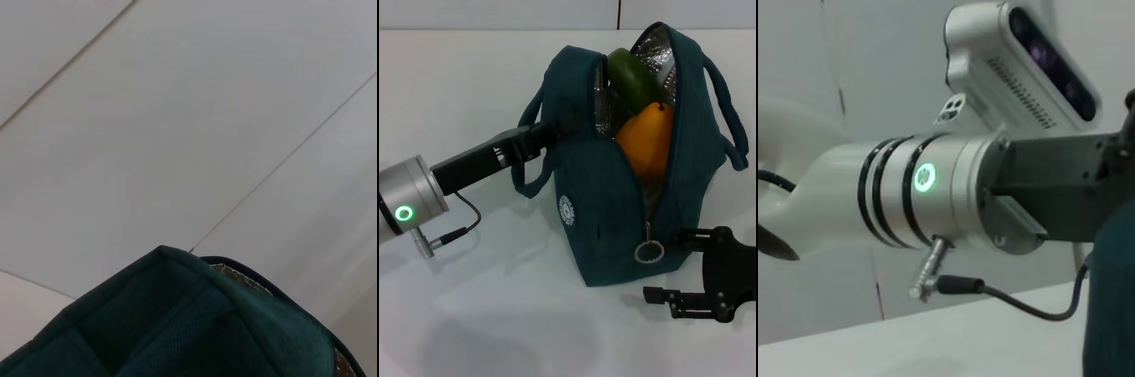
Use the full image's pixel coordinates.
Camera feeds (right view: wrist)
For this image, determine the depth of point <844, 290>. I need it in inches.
59.0 inches
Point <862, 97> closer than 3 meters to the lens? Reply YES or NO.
YES
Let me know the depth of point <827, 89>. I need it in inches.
56.8 inches
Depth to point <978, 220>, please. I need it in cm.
31.9 centimeters
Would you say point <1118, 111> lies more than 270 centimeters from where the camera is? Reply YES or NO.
NO
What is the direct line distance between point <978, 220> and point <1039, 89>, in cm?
9.5 centimeters
